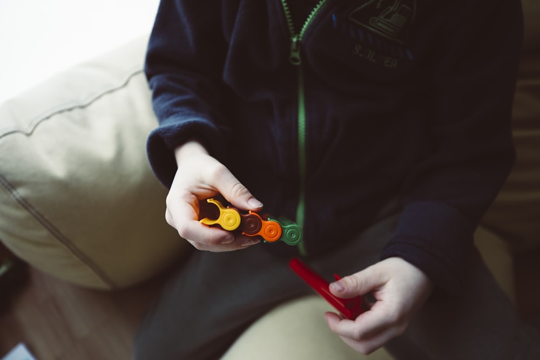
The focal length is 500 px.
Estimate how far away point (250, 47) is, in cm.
60.9
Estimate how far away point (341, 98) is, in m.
0.636
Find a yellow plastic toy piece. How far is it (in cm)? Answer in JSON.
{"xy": [224, 217], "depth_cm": 47.9}
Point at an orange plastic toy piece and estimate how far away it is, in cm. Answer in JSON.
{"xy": [267, 229], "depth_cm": 48.3}
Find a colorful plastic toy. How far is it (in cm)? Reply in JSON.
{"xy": [254, 224], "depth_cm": 48.1}
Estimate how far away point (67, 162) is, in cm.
63.9
